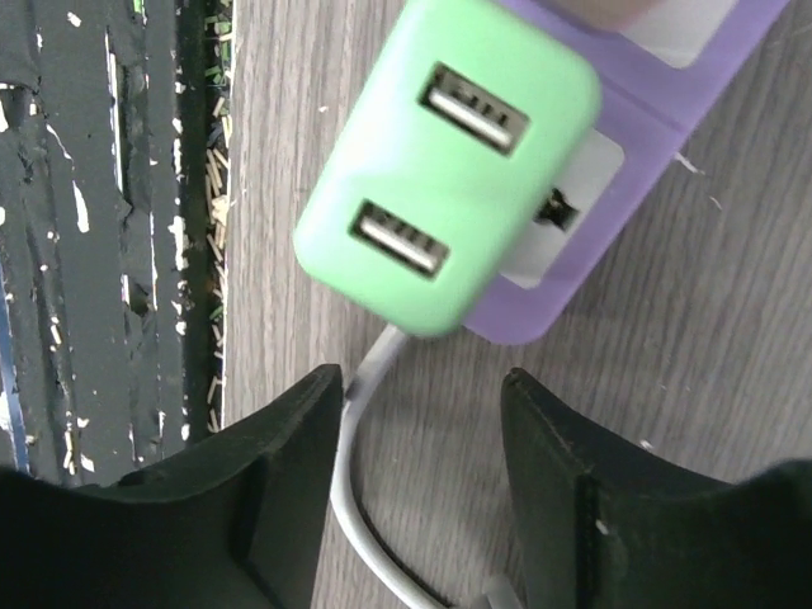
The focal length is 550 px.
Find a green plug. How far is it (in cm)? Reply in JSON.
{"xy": [473, 114], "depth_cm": 6.3}
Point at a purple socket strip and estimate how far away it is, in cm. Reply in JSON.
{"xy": [669, 64], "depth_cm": 9.7}
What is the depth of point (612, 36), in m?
0.10
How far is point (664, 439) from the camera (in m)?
0.16
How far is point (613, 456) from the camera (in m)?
0.08
